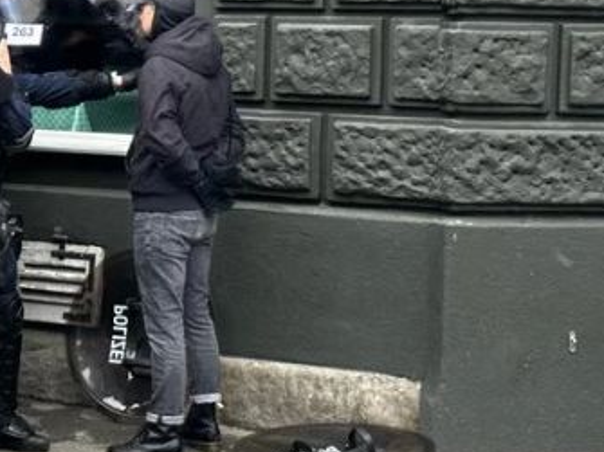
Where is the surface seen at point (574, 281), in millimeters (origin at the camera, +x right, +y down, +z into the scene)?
(1049, 216, 8692)

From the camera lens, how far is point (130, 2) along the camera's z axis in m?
9.71

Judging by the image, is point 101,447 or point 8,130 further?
point 101,447

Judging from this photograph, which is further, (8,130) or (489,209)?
(489,209)

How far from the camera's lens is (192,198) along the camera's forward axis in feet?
28.2

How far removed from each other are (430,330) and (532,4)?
4.33ft

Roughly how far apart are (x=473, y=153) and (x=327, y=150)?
2.13ft

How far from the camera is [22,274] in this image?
951 centimetres

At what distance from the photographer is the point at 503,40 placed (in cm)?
860

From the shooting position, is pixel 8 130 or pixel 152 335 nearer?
pixel 8 130

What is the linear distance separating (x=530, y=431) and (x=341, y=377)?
0.78 metres

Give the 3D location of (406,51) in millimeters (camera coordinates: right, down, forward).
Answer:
(405, -682, 8700)

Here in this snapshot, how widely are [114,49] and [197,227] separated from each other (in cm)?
150

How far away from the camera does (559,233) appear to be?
866 centimetres

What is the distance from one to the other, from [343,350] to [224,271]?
629mm

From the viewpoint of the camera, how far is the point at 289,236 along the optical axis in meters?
9.02

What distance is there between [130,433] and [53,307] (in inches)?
27.5

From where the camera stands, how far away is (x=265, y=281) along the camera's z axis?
9.10 m

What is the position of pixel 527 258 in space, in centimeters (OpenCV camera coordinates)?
(86, 13, 864)

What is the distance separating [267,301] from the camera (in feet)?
29.9

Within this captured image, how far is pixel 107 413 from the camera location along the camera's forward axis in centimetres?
934
